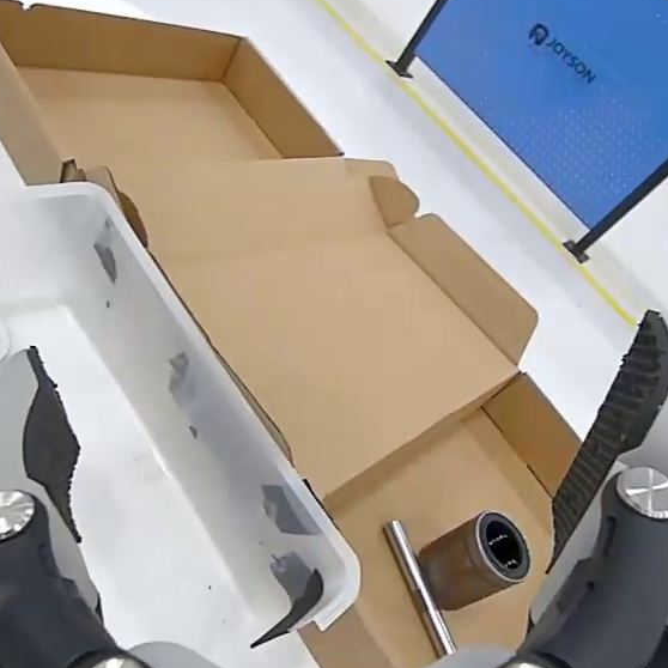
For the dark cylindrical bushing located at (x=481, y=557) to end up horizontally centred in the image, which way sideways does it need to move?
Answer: left
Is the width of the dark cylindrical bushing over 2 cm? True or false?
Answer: true
